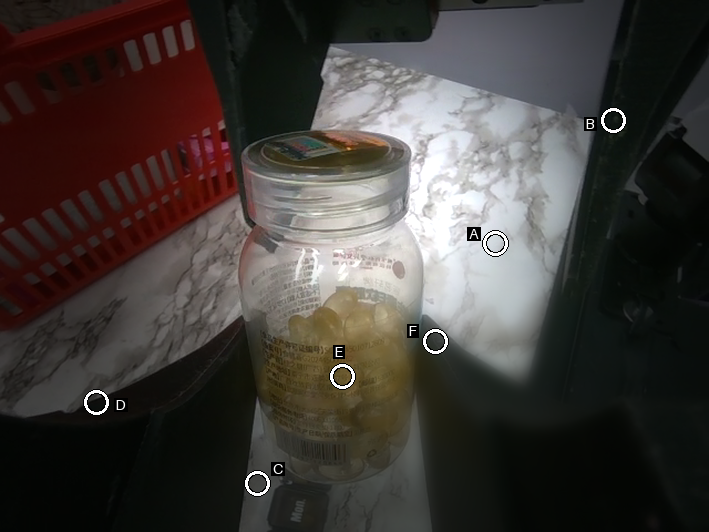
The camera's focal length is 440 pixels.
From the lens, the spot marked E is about 4.2 inches away.
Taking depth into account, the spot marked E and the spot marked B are 3.2 inches apart.
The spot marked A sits 19.2 inches from the camera.
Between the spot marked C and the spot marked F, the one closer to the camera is the spot marked F.
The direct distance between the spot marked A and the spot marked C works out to 13.4 inches.
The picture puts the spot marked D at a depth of 3.1 inches.
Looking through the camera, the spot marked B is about 3.4 inches away.
